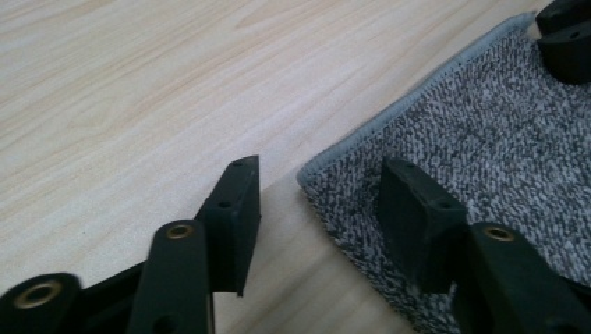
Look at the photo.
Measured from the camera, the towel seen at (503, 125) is 103 mm away.
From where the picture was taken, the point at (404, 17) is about 149 mm away.
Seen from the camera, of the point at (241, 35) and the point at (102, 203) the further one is the point at (241, 35).
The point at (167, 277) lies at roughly 55 mm from the camera.
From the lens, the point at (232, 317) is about 98 mm away.
